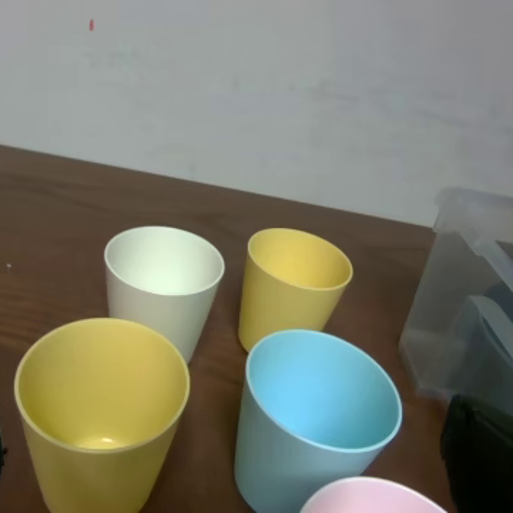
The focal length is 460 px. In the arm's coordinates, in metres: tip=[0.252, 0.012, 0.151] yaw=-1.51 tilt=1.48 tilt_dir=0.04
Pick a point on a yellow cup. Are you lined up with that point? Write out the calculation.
Yellow cup: at (297, 268)
Going straight down, the gripper lands: below the picture
Gap right in the picture ≈ 0.087 m
Gap up in the picture ≈ 0.238 m
Picture right, in the arm's axes = (cos(yaw), sin(yaw)) = (cos(-1.51), sin(-1.51)) = (0.061, -0.998)
Picture up, in the arm's axes = (-sin(yaw), cos(yaw)) = (0.998, 0.061)
Move = gap right * picture right + gap up * picture up = 0.087 * (0.061, -0.998) + 0.238 * (0.998, 0.061) = (0.243, -0.072) m
New position = tip + move = (0.252, 0.012) + (0.243, -0.072) = (0.495, -0.060) m
Distance to move = sqrt(0.243^2 + (-0.072)^2) = 0.253 m
Lined up (within 0.02 m)? 0.253 >= 0.02, so no
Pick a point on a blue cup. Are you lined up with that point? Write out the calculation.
Blue cup: at (321, 406)
Going straight down, the gripper lands: below the picture
Gap right in the picture ≈ 0.090 m
Gap up in the picture ≈ 0.122 m
Picture right, in the arm's axes = (cos(yaw), sin(yaw)) = (cos(-1.51), sin(-1.51)) = (0.061, -0.998)
Picture up, in the arm's axes = (-sin(yaw), cos(yaw)) = (0.998, 0.061)
Move = gap right * picture right + gap up * picture up = 0.090 * (0.061, -0.998) + 0.122 * (0.998, 0.061) = (0.127, -0.082) m
New position = tip + move = (0.252, 0.012) + (0.127, -0.082) = (0.379, -0.070) m
Distance to move = sqrt(0.127^2 + (-0.082)^2) = 0.151 m
Lined up (within 0.02 m)? 0.151 >= 0.02, so no
